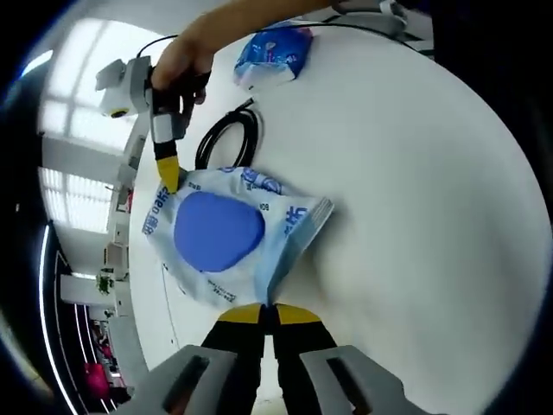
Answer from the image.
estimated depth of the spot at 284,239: 116 mm
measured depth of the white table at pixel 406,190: 104 mm
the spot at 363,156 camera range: 128 mm
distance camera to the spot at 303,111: 172 mm
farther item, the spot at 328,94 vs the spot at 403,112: the spot at 328,94
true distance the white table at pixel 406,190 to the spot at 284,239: 94 mm
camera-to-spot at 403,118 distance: 107 mm
